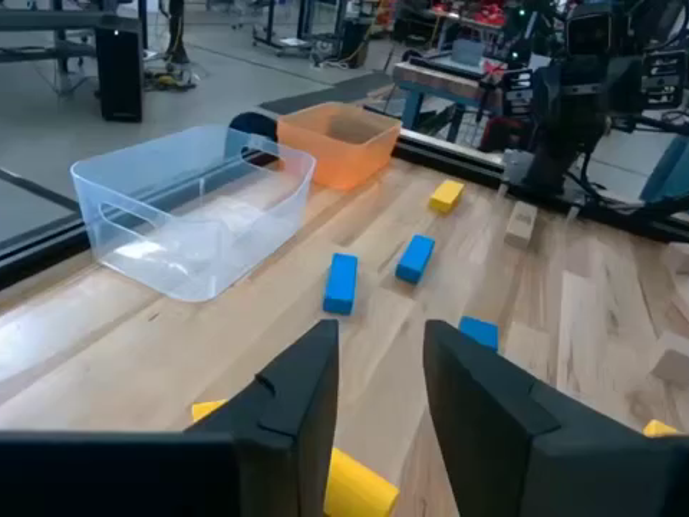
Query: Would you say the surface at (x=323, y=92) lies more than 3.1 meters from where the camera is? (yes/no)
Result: yes
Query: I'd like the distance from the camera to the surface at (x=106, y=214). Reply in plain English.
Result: The estimated depth of the surface at (x=106, y=214) from the camera is 0.368 meters.
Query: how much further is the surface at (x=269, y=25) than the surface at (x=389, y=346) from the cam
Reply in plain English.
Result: Depth-wise, the surface at (x=269, y=25) exceeds the surface at (x=389, y=346) by 4.988 meters.
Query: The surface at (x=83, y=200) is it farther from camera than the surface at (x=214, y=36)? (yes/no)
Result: no
